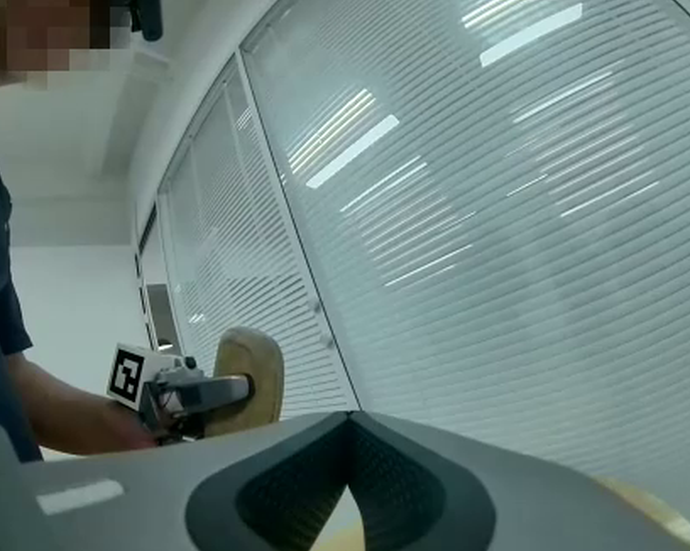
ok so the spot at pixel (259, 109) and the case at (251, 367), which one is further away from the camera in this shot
The spot at pixel (259, 109).
